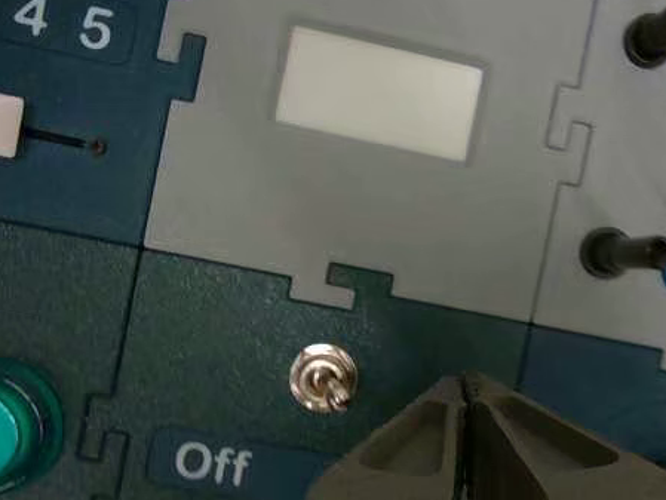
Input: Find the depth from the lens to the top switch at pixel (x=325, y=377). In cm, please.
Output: Roughly 16.1 cm
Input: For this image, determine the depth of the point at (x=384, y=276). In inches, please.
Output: Roughly 6.3 in
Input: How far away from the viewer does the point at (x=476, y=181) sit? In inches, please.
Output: Roughly 6.3 in
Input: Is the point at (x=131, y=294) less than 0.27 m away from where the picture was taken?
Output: Yep
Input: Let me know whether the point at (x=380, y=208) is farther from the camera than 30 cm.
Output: Nope
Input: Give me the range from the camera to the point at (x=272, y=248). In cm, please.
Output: Roughly 16.3 cm
